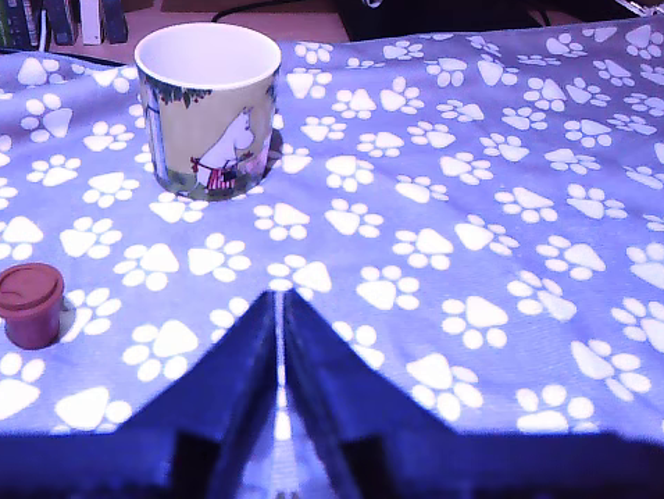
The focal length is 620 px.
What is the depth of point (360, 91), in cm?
42.2
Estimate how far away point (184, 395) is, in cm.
8.6
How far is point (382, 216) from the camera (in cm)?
32.7
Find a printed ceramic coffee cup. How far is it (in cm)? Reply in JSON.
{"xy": [207, 71], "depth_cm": 35.3}
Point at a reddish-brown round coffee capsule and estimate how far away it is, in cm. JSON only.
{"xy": [24, 293], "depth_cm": 25.7}
